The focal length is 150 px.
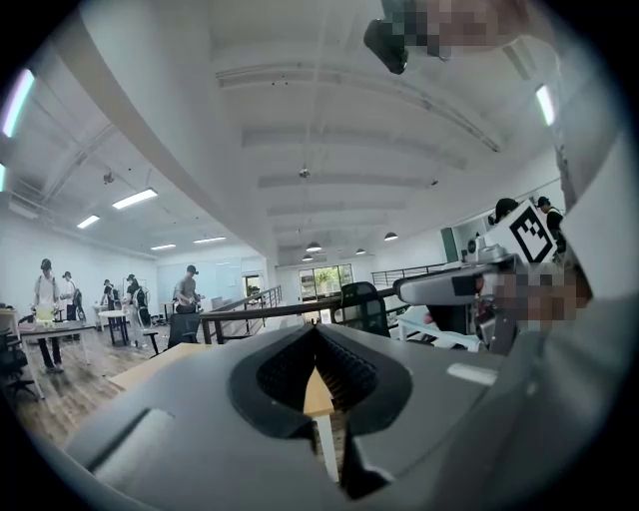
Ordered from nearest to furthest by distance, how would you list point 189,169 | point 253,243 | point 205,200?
point 189,169 < point 205,200 < point 253,243

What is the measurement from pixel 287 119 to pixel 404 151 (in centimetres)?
263.0

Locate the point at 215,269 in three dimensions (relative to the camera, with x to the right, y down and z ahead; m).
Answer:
(-4.061, 0.629, 5.265)

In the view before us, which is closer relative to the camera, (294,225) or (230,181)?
(230,181)

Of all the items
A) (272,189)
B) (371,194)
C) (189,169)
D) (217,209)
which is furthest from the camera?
(371,194)

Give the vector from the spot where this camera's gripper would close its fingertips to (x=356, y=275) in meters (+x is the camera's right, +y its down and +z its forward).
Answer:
(2.108, 1.136, 7.859)

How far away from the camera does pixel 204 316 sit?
3.815 feet

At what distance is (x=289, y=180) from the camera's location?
11.936ft

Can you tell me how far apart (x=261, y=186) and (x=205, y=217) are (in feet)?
8.676

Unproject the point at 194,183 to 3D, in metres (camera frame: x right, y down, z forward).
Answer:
(-1.121, -0.646, 1.061)

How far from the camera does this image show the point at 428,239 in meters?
5.589

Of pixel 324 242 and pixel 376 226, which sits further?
pixel 324 242

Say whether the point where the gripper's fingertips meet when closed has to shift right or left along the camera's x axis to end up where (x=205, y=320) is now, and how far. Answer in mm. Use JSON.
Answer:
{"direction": "left", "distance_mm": 1086}

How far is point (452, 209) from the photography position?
169.61 inches

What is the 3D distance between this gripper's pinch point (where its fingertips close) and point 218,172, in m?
2.113

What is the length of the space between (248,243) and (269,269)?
3271 millimetres

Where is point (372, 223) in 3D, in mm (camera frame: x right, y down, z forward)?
(2586, -1467, 6767)

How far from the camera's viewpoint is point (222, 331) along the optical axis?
1.205 m

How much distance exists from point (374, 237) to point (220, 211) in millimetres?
7682

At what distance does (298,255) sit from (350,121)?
22.336 feet

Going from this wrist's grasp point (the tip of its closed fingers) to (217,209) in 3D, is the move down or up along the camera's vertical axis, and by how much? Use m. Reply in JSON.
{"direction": "up", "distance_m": 0.603}

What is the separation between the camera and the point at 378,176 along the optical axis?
3929mm

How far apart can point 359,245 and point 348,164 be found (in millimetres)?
5442

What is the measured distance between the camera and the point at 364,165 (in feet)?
11.205

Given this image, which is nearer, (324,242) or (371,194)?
(371,194)

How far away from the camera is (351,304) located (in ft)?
3.759

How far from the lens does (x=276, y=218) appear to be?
18.100 ft
